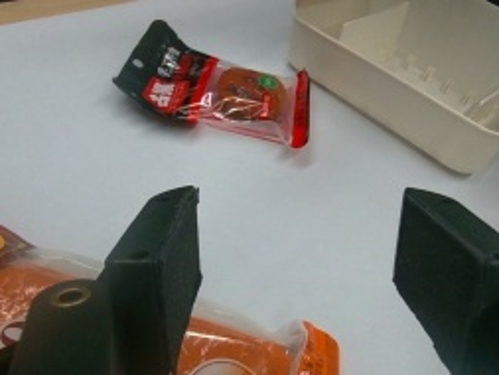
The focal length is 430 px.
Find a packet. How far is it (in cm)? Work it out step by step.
Location: (190, 85)
Endpoints: (131, 57), (308, 121)
Apparent size = √((308 − 131)² + (121 − 57)²) = 188 px
Actual size ≈ 15.0 cm
Distance from the camera = focal length × actual size ÷ apparent size = 430 × 15.0 ÷ 188 = 34.3 cm
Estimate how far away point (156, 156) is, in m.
0.30
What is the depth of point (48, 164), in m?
0.28
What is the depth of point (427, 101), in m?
0.34
